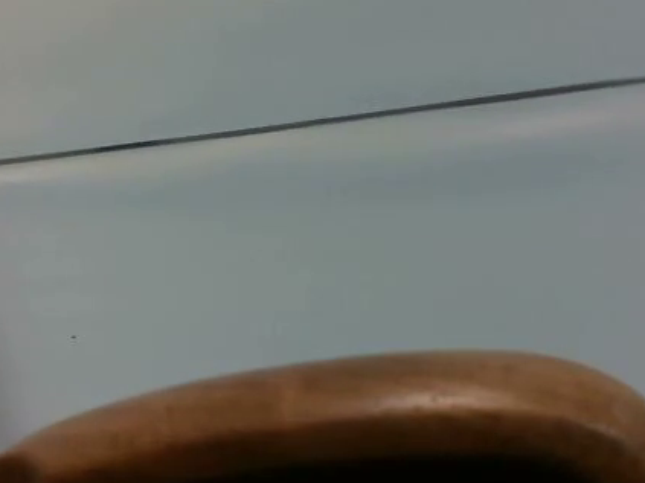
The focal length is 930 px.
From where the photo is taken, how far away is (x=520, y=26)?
0.489 m

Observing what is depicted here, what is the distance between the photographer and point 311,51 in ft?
1.605

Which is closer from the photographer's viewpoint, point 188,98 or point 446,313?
point 188,98

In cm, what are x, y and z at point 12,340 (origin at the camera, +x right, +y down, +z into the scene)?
(-19.5, 6.2, 57.8)

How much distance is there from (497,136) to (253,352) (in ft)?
0.602

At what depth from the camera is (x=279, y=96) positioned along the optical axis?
493mm

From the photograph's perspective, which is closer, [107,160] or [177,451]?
[177,451]

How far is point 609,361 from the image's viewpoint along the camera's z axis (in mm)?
539

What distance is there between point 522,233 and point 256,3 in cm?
18.8

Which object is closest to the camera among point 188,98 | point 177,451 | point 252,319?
point 177,451

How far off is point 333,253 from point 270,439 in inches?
16.84

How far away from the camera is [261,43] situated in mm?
486

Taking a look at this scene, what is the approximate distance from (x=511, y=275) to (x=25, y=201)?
0.282 m

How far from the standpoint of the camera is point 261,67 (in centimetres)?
48.8

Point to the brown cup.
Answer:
(333, 409)

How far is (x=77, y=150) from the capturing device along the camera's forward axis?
1.689ft

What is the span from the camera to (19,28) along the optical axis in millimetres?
499

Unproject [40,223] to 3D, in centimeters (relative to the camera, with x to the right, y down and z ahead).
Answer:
(-16.5, -1.1, 54.1)
